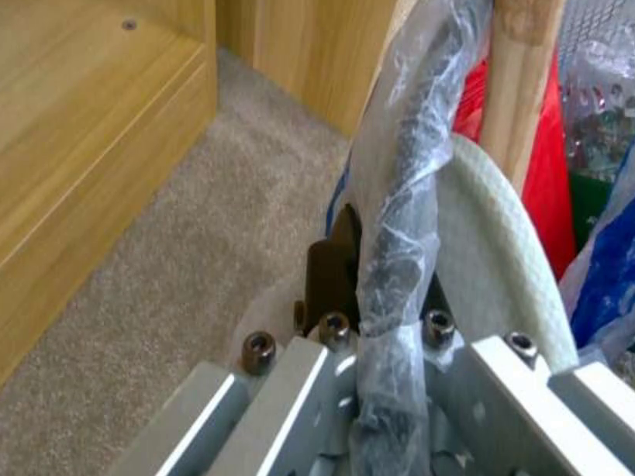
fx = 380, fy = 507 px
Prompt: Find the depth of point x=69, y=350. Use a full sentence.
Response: The distance between the camera and point x=69, y=350 comes out to 34 centimetres.

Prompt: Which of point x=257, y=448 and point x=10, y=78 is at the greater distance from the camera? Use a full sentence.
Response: Between point x=257, y=448 and point x=10, y=78, the one lying at greater depth is point x=10, y=78.

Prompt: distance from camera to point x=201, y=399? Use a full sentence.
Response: Point x=201, y=399 lies at roughly 8 centimetres from the camera.

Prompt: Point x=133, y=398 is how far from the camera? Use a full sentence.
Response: From the lens, point x=133, y=398 is about 33 centimetres away.

